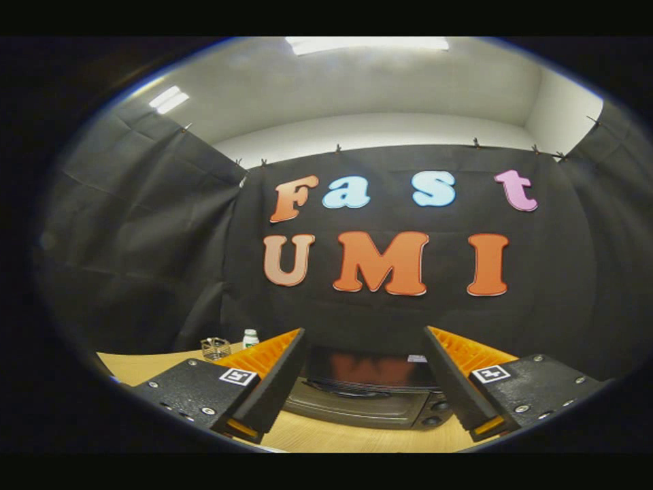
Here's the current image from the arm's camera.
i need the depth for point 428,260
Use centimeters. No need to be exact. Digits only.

70

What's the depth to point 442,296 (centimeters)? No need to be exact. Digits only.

65

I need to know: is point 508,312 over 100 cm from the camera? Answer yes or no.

No.

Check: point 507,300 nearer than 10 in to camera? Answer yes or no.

No.

